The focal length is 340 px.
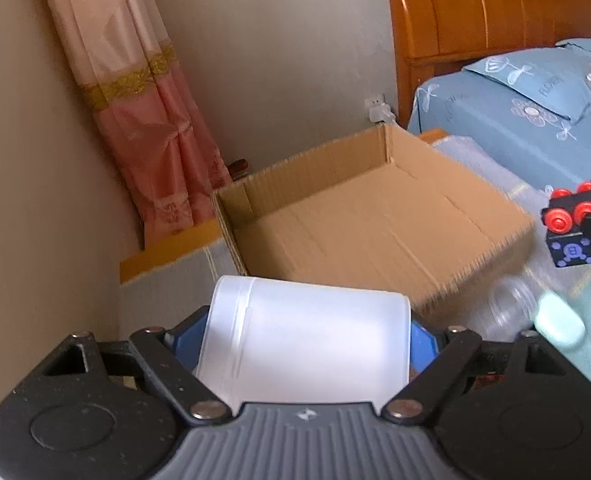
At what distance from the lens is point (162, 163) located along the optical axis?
70.2cm

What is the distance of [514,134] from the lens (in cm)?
65.2

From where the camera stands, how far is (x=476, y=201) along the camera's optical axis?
311 mm

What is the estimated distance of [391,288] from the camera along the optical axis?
30.3cm

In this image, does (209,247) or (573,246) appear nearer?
(573,246)

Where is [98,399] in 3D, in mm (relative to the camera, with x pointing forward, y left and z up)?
(58, 43, -35)

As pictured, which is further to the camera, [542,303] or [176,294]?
[176,294]

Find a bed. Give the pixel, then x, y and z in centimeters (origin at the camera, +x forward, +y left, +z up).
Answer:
(535,109), at (71.3, -67.4, 36.6)

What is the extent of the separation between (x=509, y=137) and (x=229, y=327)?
80.9cm

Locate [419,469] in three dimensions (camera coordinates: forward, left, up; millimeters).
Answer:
(43, -20, -39)

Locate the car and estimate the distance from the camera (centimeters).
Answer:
(572, 222), 17.2 centimeters

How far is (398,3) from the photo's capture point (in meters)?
0.790

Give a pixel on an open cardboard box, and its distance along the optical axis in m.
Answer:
(355, 209), 0.395 m

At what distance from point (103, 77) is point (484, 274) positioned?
68.4 cm

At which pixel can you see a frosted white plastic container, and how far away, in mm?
[305,343], 111 mm

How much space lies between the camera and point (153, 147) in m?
0.677

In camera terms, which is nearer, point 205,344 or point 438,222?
point 205,344

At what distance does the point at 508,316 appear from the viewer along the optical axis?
252 mm

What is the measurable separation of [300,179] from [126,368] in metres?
0.350

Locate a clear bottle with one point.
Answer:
(512,303)

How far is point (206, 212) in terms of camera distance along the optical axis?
0.765 meters

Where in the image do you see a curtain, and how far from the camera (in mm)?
(130, 87), 551 mm

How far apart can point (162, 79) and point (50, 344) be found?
538mm
